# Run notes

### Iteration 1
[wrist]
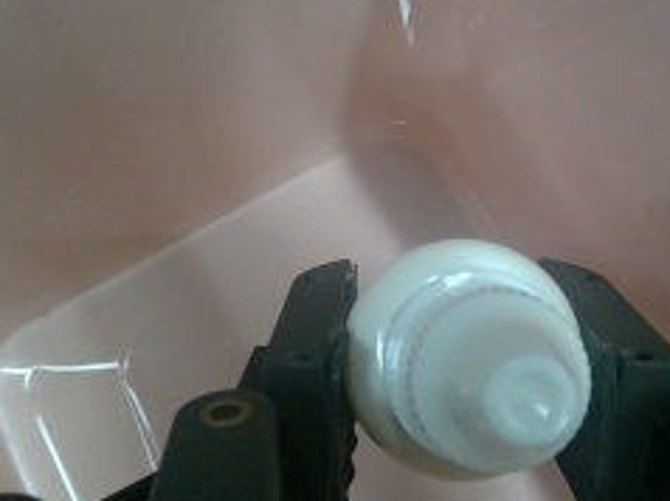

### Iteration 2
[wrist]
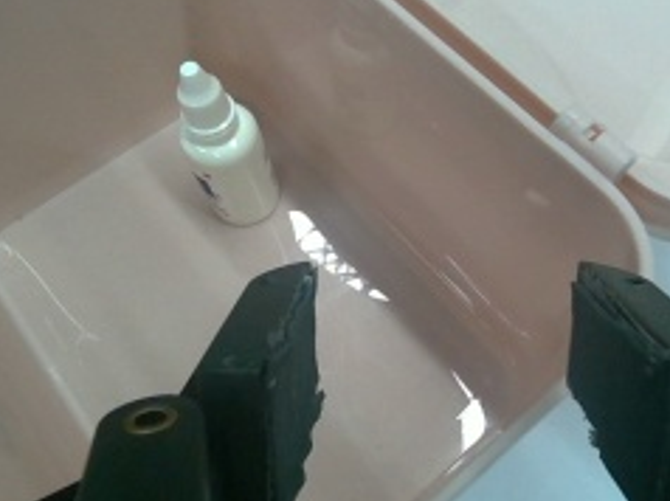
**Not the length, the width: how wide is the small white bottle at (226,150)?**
3 centimetres

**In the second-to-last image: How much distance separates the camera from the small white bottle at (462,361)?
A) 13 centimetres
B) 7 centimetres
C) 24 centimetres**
B)

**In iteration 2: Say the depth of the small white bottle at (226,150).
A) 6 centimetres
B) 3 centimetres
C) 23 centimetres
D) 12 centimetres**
C)

